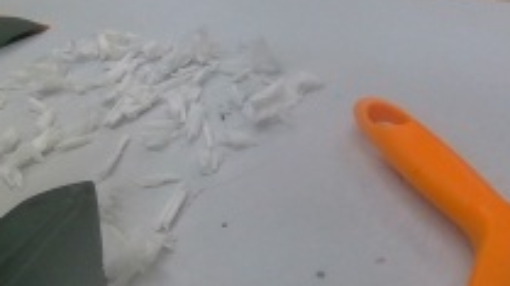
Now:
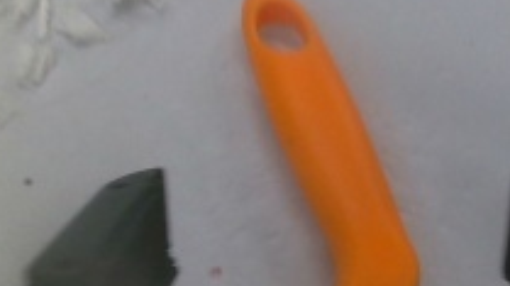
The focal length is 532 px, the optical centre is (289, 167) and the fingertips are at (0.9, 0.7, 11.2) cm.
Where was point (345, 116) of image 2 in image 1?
[448, 158]
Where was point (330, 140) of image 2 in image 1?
[443, 170]
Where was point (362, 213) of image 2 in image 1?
[481, 205]
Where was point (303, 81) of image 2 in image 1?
[412, 143]
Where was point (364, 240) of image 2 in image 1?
[488, 218]
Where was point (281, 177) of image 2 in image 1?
[410, 204]
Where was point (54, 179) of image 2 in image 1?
[243, 222]
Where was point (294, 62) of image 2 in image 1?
[400, 131]
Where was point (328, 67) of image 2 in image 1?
[425, 136]
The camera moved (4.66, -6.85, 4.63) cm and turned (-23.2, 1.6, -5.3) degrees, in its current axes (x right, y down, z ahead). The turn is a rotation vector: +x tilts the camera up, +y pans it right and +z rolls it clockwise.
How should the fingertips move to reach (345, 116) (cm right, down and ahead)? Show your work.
Match in image 1: (448, 158)
Lens distortion: small
Corrected for the turn = (448, 158) rotated by (23.2, -1.6, 5.3) degrees = (456, -54)
Parallax in y = -54 - 116 = -170 px
Pixels from centre = -54 - 167 = -221 px
Depth = (focal length · move down - pixels from centre · move ahead) / parallax = (532 · (-6.85) - (-221) · 4.63) / (-170) = (-3644.2 - (-1023.23)) / (-170) = -2620.97 / (-170) = 15.4 cm
Right of the camera = (x - centre x) · depth / focal length = (345 - 289) · 15.4 / 532 = 1.6 cm
Down from the camera = (y - centre y) · depth / focal length = (116 - 167) · 15.4 / 532 = -1.5 cm
Offset = (right, down, depth) - fingertips = (1.6, -1.5, 15.4) - (0.9, 0.7, 11.2) = (0.7, -2.2, 4.2) cm
Between the fingers? no
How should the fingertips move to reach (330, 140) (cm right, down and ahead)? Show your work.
Match in image 1: (443, 170)
Lens distortion: small
Corrected for the turn = (443, 170) rotated by (23.2, -1.6, 5.3) degrees = (448, -41)
Parallax in y = -41 - 140 = -181 px
Pixels from centre = -41 - 167 = -208 px
Depth = (focal length · move down - pixels from centre · move ahead) / parallax = (532 · (-6.85) - (-208) · 4.63) / (-181) = (-3644.2 - (-963.04)) / (-181) = -2681.16 / (-181) = 14.8 cm
Right of the camera = (x - centre x) · depth / focal length = (330 - 289) · 14.8 / 532 = 1.1 cm
Down from the camera = (y - centre y) · depth / focal length = (140 - 167) · 14.8 / 532 = -0.8 cm
Offset = (right, down, depth) - fingertips = (1.1, -0.8, 14.8) - (0.9, 0.7, 11.2) = (0.2, -1.5, 3.6) cm
Between the fingers? no
